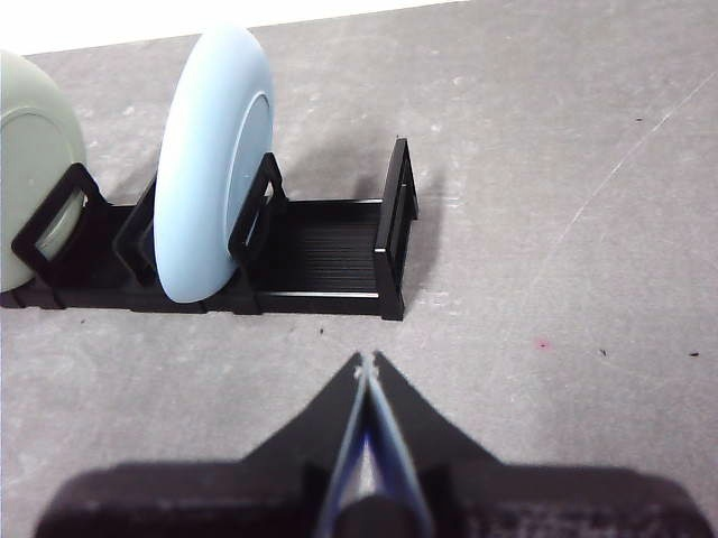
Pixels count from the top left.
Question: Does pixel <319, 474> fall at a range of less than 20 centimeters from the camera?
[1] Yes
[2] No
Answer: 1

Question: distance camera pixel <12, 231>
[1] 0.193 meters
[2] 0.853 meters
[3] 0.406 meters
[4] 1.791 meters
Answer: 3

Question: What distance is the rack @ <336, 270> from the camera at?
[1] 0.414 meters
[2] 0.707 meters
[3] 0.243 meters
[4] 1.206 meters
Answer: 1

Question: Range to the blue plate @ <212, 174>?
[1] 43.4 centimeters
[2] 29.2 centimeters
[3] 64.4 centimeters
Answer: 2

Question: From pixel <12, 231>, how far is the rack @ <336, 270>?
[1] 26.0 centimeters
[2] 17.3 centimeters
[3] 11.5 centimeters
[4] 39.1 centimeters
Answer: 1

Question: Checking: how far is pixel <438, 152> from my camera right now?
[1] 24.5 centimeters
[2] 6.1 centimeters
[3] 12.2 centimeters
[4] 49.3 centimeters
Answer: 4

